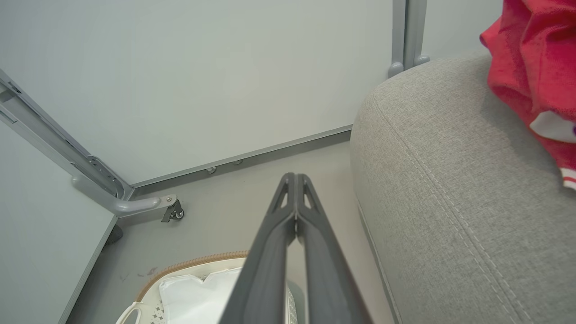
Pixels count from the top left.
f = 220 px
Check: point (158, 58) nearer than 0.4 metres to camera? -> no
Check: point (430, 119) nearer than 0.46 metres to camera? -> yes
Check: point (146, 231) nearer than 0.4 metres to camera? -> no
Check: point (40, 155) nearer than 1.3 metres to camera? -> yes
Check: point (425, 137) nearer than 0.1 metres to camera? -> no
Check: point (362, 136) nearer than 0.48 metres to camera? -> yes
